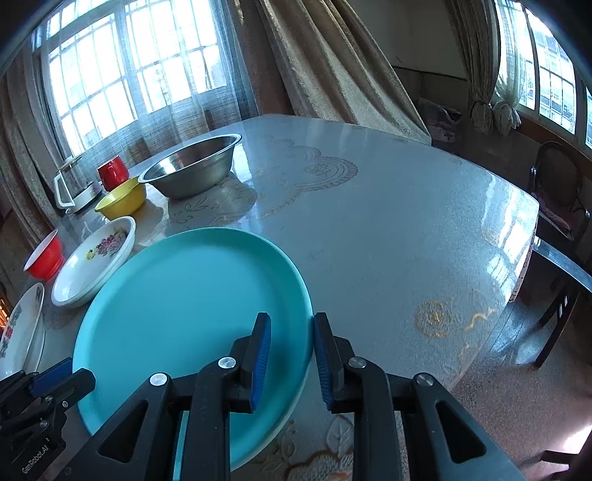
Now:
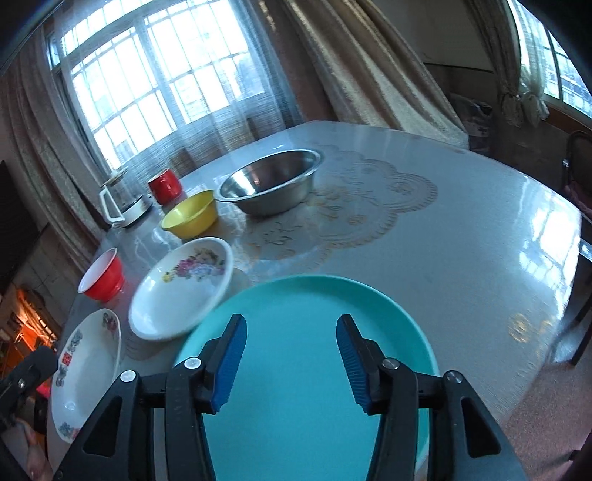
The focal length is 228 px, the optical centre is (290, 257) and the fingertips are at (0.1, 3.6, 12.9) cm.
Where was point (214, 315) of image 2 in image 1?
[110, 282]
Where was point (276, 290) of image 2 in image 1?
[154, 251]
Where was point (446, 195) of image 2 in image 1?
[365, 175]
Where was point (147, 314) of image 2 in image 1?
[67, 286]
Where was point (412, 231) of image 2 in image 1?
[310, 207]
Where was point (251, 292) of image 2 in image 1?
[137, 256]
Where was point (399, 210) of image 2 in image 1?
[305, 189]
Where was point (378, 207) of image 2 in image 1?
[284, 186]
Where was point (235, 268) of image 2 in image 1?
[138, 244]
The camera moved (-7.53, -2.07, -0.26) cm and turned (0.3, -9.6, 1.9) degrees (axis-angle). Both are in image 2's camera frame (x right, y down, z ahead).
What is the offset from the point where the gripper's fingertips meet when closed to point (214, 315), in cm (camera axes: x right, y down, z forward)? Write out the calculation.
In image 1: (110, 282)
Lens distortion: too large to triangulate
Estimated depth ~ 19.0 cm
Right of the camera ~ -6.8 cm
Down from the camera ~ 5.2 cm
From the fingertips = (right, down, depth) - fingertips = (-6.8, 5.2, 19.0) - (0.1, 3.6, 12.9) = (-6.9, 1.6, 6.1) cm
Would the fingertips close on that exact spot? no
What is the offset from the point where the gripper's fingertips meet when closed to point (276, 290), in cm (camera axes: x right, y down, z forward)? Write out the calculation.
In image 1: (154, 251)
Lens distortion: too large to triangulate
Estimated depth ~ 20.2 cm
Right of the camera = (x - centre x) * depth / focal length = (276 - 290) * 20.2 / 228 = -1.2 cm
Down from the camera = (y - centre y) * depth / focal length = (290 - 257) * 20.2 / 228 = 2.9 cm
From the fingertips = (right, down, depth) - fingertips = (-1.2, 2.9, 20.2) - (0.1, 3.6, 12.9) = (-1.3, -0.7, 7.3) cm
Would the fingertips close on that exact spot? no
